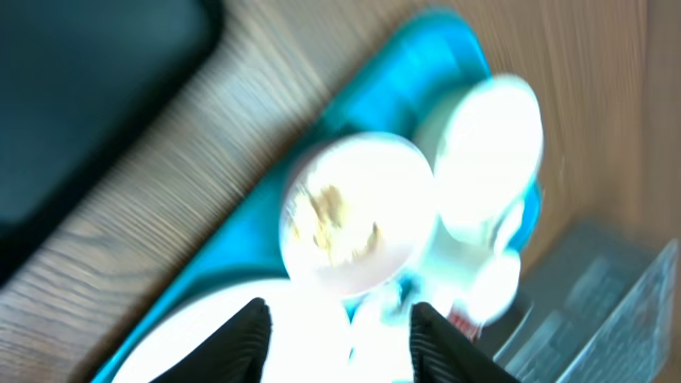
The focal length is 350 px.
### How far left or right should I steer the arm to line up with the small white bowl seen at (372, 164)? Use centimetres.
Right: 2.4 centimeters

### Along the approach direction, how far is the small white bowl seen at (372, 164) past the fingertips? Use centimetres.
~16.7 centimeters

